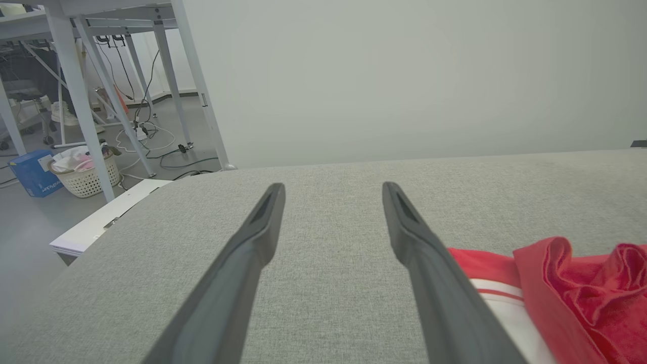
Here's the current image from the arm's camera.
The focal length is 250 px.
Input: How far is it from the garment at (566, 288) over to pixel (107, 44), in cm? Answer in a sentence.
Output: Measured point to point, the garment at (566, 288) and pixel (107, 44) are 282.6 cm apart.
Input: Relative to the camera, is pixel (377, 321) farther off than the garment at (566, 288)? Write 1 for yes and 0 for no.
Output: 1
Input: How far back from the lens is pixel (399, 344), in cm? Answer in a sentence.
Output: Pixel (399, 344) has a depth from the camera of 18.6 cm.
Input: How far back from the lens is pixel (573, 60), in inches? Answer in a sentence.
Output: Pixel (573, 60) sits 20.6 in from the camera.
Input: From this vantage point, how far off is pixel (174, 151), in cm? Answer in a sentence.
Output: The z-distance from the camera to pixel (174, 151) is 151.6 cm.
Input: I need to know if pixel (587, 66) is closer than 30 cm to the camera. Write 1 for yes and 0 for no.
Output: 0
